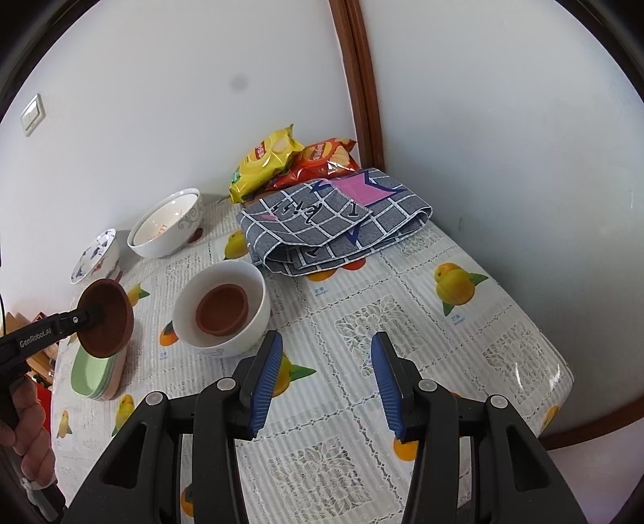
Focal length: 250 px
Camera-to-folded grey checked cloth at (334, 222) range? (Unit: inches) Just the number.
14.3
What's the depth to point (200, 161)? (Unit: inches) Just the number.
19.7
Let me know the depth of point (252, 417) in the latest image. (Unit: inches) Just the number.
2.6
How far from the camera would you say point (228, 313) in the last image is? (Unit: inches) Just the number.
10.8
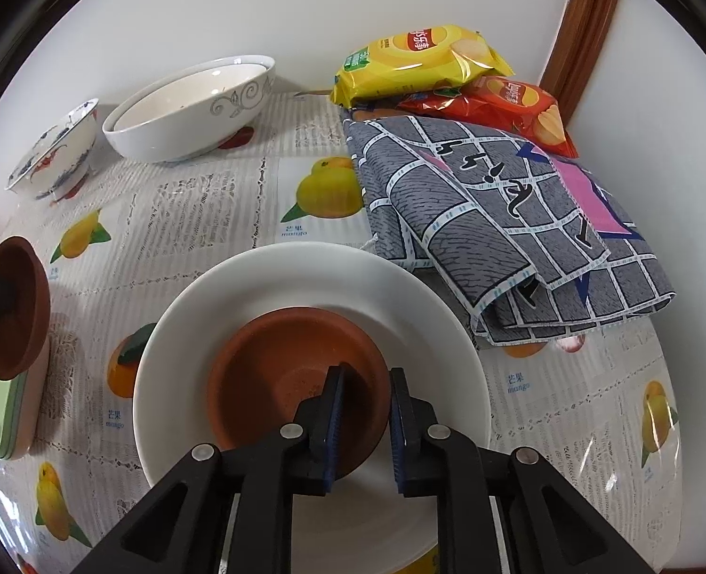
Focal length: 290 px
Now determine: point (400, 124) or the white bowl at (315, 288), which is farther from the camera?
point (400, 124)
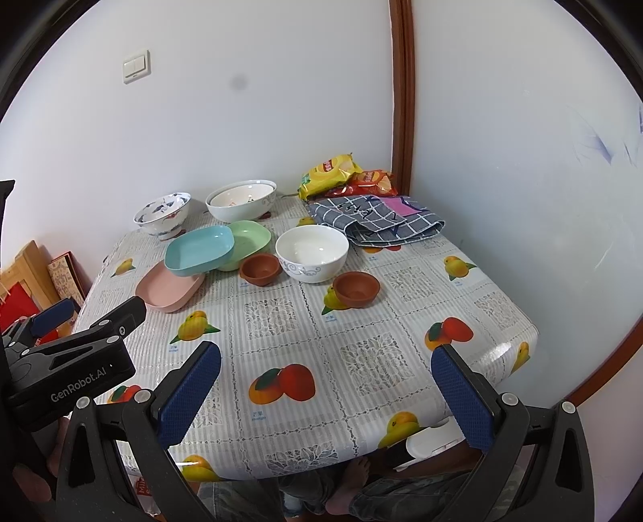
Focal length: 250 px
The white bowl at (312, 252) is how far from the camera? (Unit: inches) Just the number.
18.3
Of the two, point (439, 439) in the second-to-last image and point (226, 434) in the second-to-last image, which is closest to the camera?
point (439, 439) in the second-to-last image
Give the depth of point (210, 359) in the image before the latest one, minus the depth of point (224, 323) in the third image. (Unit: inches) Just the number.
-10.2
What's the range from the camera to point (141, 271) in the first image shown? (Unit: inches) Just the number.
17.1
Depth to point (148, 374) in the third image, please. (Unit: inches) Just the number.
10.9
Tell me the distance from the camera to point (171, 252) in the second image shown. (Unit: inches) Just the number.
7.1
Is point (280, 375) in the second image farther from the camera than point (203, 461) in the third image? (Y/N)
N
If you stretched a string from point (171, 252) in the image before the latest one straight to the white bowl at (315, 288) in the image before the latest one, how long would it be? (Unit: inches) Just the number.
5.3
